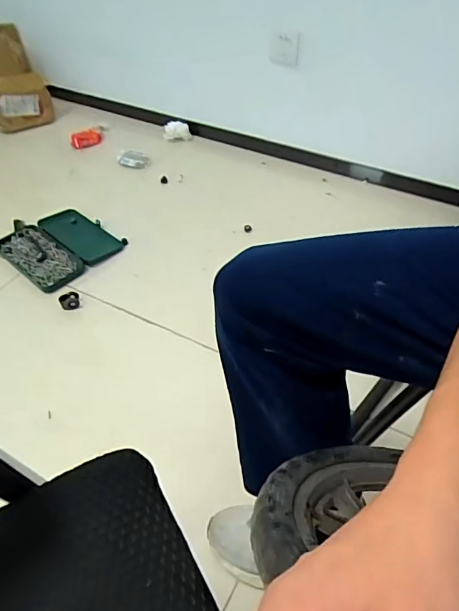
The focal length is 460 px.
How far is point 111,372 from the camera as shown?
3.170 ft

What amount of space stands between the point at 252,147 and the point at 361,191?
37.6 cm

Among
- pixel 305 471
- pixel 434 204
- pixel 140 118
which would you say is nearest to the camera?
pixel 305 471

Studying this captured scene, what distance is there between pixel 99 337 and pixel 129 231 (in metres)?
0.321

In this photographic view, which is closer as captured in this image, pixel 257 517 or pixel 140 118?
pixel 257 517

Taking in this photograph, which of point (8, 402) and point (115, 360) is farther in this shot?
point (115, 360)

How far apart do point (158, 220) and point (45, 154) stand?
493mm

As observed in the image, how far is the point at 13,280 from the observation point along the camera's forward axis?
3.590 feet

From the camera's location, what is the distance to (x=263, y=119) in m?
1.577

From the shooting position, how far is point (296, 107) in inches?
60.80

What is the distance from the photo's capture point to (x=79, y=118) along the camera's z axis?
1.550m

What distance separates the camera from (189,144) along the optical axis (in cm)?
150.7

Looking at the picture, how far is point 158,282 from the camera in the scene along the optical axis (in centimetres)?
113.8

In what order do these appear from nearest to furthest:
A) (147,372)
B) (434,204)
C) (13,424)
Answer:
(13,424), (147,372), (434,204)

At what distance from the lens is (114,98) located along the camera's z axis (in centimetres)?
159.4

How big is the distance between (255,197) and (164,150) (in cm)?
32.2

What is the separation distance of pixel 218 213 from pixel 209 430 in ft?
2.503

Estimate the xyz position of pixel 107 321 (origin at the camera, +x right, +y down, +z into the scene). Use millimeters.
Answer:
(-277, 36, 1047)

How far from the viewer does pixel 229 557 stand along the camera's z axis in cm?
68.6

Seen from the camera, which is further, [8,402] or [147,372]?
[147,372]

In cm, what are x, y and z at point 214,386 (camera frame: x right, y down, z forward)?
(-3.1, 16.5, 94.2)

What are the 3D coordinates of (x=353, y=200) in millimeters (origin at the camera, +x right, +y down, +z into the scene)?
(371, -315, 1389)

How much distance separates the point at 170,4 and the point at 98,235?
55.4 cm
